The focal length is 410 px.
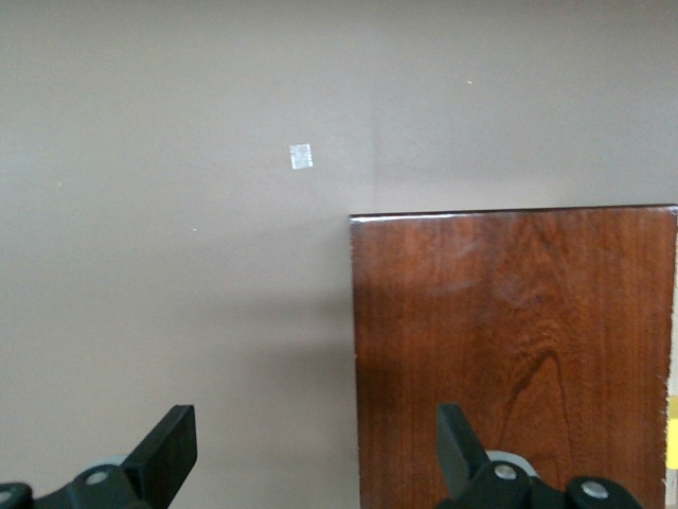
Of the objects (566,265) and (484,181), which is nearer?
(566,265)

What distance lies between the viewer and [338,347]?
0.547 m

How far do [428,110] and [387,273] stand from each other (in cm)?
28.4

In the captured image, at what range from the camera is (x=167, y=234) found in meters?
0.536

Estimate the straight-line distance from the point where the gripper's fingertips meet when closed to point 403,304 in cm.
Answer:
17.4

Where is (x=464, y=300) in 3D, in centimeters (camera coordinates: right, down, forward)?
(9.7, 3.3, 32.5)

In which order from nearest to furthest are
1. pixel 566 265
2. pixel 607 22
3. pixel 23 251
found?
pixel 566 265 < pixel 607 22 < pixel 23 251

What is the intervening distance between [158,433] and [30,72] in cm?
59.3

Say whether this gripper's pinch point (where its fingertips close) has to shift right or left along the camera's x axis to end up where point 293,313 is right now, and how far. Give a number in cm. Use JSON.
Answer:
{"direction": "left", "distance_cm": 5.4}

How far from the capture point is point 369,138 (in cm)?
51.9

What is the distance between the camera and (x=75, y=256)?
0.541 meters

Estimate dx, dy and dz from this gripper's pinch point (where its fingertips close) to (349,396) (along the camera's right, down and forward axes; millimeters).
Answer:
(19, 122, 389)

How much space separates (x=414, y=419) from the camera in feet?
1.102

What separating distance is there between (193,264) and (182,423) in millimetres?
428

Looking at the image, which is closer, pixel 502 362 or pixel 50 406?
pixel 502 362

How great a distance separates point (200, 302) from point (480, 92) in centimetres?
45.0

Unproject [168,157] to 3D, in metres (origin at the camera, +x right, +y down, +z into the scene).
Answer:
(-0.223, -0.131, 0.526)

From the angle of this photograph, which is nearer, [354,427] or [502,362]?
[502,362]

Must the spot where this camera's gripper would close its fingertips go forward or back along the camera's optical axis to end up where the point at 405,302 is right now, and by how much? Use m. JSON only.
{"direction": "forward", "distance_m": 0.161}

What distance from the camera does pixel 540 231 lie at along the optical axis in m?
0.318

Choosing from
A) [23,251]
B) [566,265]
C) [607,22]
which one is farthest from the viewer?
[23,251]

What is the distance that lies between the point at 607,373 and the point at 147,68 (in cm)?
59.8

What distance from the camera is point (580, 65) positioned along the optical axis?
0.506m

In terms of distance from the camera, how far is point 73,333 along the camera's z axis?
1.810 feet

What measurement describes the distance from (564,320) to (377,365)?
0.502ft

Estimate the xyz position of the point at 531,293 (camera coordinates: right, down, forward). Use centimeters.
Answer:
(14.9, 2.7, 32.3)

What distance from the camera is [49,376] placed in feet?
1.832
